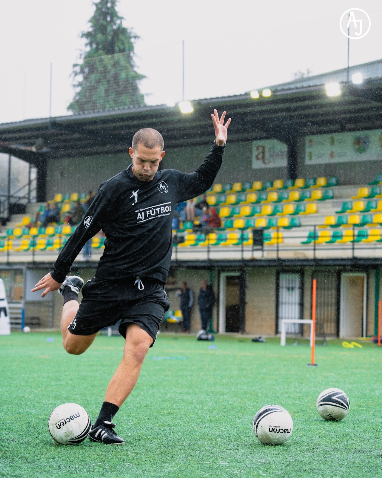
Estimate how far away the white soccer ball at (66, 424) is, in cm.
440.2
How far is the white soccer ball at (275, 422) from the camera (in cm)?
452.3
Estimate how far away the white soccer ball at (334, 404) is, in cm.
563.3
